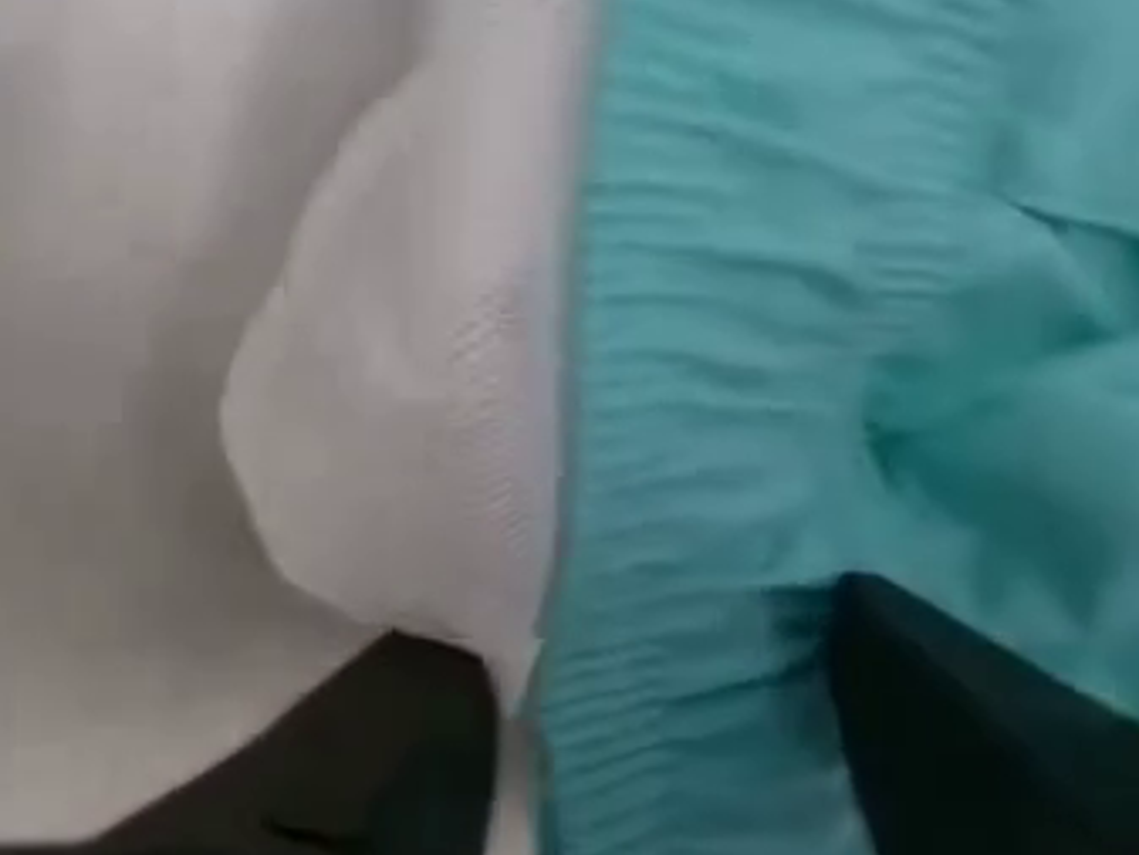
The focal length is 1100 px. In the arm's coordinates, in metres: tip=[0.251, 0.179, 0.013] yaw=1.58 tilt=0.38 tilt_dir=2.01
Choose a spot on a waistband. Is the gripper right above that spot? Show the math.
Waistband: pixel (677, 606)
Going straight down, the gripper lands at: (664, 629)
Gap right in the picture ≈ -0.003 m
Gap up in the picture ≈ 0.006 m
Picture right, in the arm's axes = (cos(yaw), sin(yaw)) = (cos(1.58), sin(1.58)) = (-0.009, 1.000)
Picture up, in the arm's axes = (-sin(yaw), cos(yaw)) = (-1.000, -0.009)
Move = gap right * picture right + gap up * picture up = -0.003 * (-0.009, 1.000) + 0.006 * (-1.000, -0.009) = (-0.006, -0.003) m
Goal = tip + move = (0.251, 0.179) + (-0.006, -0.003) = (0.245, 0.176) m
Length of the move = sqrt((-0.006)^2 + (-0.003)^2) = 0.007 m
Lined up (within 0.02 m)? 0.007 < 0.02, so yes
